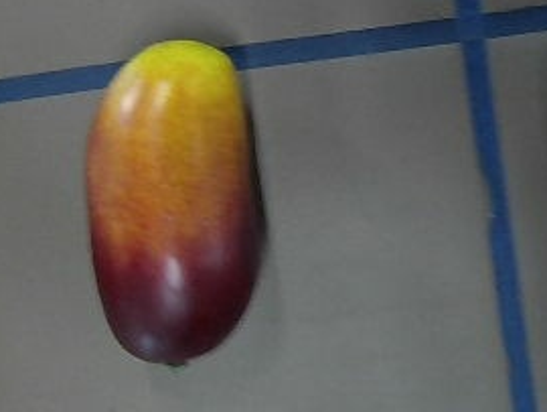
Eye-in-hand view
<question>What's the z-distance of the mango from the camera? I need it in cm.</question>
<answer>33.7 cm</answer>
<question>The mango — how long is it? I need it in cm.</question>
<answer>11.6 cm</answer>
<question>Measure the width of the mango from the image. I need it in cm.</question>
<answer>6.3 cm</answer>
